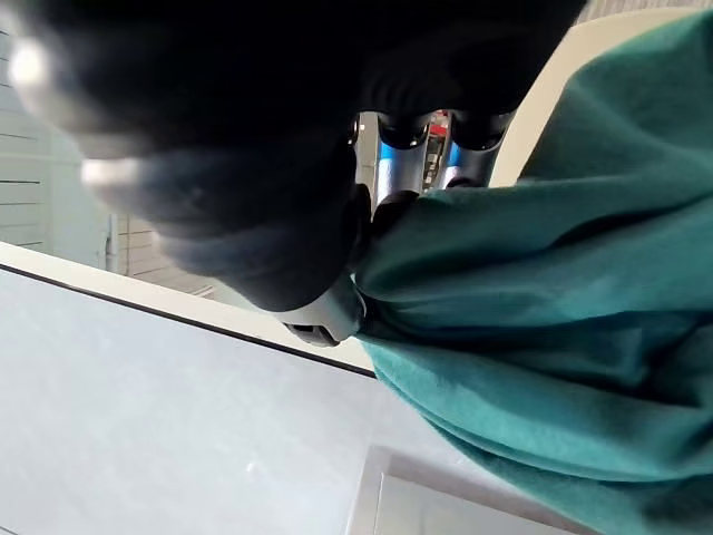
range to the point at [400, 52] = 0.050 m
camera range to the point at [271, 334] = 0.506 m
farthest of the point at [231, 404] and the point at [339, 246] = the point at [231, 404]
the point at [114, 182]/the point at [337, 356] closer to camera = the point at [114, 182]
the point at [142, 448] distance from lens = 0.546 m
